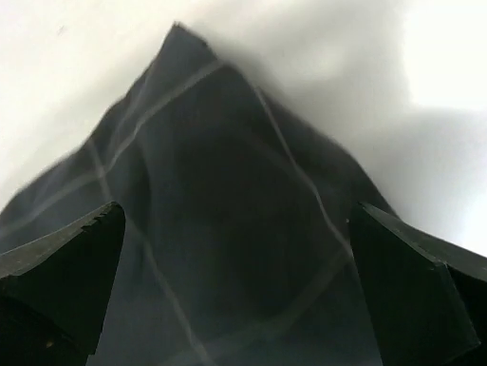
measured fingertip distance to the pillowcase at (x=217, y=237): 2.2 centimetres
